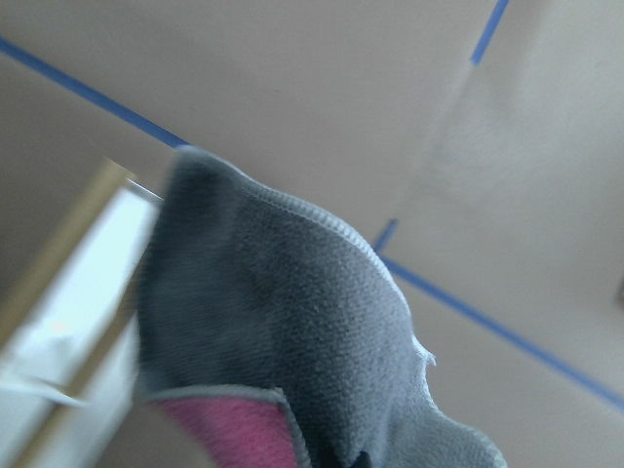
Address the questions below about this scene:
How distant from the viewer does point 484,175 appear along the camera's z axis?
1.387ft

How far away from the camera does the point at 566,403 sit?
0.433 metres

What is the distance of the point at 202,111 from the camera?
1.220 ft

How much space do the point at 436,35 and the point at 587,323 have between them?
1.023 feet

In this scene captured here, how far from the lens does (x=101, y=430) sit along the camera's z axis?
342 millimetres

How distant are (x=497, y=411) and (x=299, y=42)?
14.83 inches

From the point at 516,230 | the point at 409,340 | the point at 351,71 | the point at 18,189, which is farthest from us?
the point at 516,230

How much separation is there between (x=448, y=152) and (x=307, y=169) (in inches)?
5.23

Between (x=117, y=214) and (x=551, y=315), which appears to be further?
(x=551, y=315)

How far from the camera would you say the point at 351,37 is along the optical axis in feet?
1.316

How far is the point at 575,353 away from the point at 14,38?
1.832 feet

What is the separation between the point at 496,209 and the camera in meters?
0.424

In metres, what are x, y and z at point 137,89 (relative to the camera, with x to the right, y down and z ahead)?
(-0.139, -0.118, 0.362)

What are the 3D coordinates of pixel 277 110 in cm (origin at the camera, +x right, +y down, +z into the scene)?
(-3.0, -10.7, 38.5)

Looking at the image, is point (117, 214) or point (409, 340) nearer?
point (409, 340)

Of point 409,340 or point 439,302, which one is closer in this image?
point 409,340

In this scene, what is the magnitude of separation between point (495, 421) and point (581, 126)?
0.978 ft

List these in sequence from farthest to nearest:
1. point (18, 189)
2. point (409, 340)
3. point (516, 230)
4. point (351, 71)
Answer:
point (516, 230) > point (351, 71) > point (18, 189) > point (409, 340)

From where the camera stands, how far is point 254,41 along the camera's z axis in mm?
384

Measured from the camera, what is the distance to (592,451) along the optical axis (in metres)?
0.438

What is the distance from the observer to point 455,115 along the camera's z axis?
41.9 centimetres

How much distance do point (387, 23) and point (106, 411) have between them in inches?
15.74

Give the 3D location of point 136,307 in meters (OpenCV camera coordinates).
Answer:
(-0.079, 0.032, 0.205)
